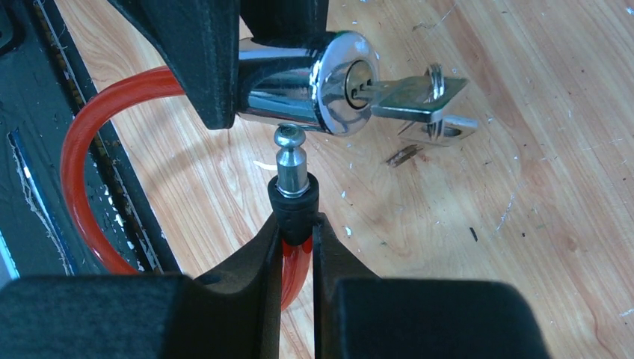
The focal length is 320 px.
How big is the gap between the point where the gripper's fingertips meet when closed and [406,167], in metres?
0.10

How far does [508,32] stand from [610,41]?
0.06 metres

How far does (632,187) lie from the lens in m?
0.19

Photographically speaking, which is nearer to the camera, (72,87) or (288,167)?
(288,167)

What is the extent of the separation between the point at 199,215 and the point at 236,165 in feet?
0.17

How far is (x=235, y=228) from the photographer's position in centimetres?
24.8

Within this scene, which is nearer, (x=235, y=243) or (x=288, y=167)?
(x=288, y=167)

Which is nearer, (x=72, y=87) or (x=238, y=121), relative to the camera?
(x=238, y=121)

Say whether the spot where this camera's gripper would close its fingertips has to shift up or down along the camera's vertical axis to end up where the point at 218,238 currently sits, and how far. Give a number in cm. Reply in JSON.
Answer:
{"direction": "down", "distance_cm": 2.8}

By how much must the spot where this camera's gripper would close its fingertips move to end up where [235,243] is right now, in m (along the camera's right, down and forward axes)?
(-0.055, 0.031, 0.099)

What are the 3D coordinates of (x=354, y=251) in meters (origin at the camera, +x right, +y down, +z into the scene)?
(0.029, 0.053, 0.229)

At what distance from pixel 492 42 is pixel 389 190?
117 millimetres

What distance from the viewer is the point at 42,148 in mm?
283

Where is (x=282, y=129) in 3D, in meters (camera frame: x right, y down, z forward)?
(-0.009, -0.014, 0.096)

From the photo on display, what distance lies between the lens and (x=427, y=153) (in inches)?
8.56

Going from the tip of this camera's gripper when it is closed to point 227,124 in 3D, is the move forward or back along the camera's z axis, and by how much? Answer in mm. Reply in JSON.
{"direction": "back", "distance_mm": 53}

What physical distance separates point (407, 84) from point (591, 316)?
229mm

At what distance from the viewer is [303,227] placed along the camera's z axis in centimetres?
11.8

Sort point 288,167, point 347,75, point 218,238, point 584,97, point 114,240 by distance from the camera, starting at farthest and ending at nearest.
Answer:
point 114,240 > point 218,238 > point 584,97 > point 288,167 > point 347,75

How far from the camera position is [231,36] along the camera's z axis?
7.4 centimetres

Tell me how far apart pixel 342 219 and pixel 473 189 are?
0.09 metres

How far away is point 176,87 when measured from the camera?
0.400ft

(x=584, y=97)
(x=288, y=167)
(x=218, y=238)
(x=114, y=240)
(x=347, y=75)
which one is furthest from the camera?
(x=114, y=240)

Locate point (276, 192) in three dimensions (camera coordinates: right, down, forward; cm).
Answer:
(-1.3, 0.5, 11.0)

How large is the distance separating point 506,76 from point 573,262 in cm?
12.5

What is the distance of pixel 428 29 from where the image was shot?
21.5 centimetres

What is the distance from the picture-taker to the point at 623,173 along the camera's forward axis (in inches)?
7.66
